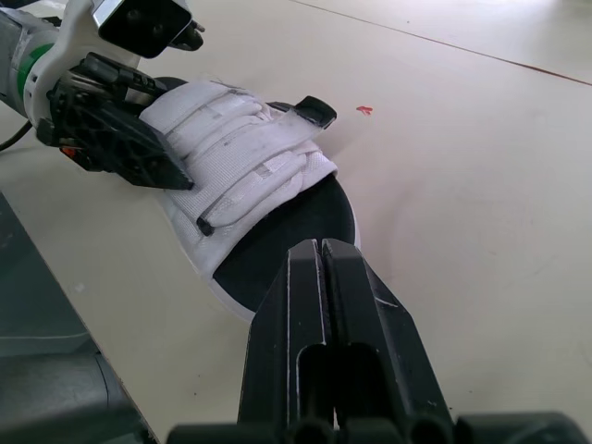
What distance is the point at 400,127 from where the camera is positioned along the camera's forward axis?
0.247 meters

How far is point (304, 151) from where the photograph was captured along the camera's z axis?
0.199 metres

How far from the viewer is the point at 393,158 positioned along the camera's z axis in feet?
0.744

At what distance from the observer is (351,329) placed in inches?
2.43

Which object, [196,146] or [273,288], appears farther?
[196,146]

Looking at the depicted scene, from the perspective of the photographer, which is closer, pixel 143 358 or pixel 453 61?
pixel 143 358

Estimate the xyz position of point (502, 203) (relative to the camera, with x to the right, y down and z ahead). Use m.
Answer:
(0.116, -0.011, 0.202)

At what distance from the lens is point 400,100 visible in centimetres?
26.6

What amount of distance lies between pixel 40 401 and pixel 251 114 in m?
0.272

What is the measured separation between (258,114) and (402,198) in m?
0.098

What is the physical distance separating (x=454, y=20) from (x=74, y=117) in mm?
327

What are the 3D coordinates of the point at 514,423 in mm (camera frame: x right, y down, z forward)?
(29, 27, 48)

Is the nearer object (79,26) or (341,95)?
(79,26)

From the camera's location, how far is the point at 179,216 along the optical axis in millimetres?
194

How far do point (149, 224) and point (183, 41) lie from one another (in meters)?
0.117

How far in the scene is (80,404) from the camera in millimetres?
292

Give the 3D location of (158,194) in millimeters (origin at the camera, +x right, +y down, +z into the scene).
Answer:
(-84, -18, 221)

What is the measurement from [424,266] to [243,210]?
9.5 cm

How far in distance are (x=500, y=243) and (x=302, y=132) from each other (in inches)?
4.80

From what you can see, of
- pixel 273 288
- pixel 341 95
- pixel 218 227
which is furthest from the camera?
pixel 341 95

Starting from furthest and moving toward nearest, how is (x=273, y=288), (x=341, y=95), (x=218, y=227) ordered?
(x=341, y=95)
(x=218, y=227)
(x=273, y=288)

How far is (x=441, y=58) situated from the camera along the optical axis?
0.295 m

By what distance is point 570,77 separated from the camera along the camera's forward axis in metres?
0.263
